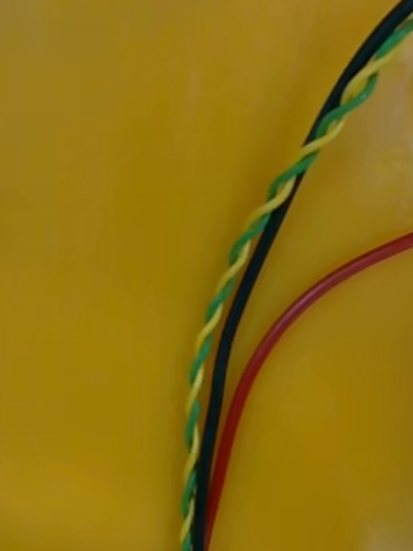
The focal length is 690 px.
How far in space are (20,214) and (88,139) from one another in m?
0.014

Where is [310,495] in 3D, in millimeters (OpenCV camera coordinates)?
(16, 35, 106)

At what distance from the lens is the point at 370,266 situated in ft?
0.326

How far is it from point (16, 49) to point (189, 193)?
2.9 centimetres

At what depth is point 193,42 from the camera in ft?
0.305

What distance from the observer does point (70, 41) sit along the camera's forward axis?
0.093m

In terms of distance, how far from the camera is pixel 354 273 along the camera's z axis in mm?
99

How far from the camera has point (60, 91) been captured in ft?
0.308

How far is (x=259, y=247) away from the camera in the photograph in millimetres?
97

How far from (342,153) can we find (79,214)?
0.121ft

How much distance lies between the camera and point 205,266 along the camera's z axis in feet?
0.325

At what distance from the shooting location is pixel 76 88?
0.094m

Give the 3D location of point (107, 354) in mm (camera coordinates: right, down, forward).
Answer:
(-15, 12, 101)

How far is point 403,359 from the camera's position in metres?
0.102

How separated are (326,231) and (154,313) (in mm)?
27

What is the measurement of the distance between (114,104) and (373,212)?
0.038 m

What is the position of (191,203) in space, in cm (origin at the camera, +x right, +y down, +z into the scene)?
(-0.2, -1.0, 9.7)
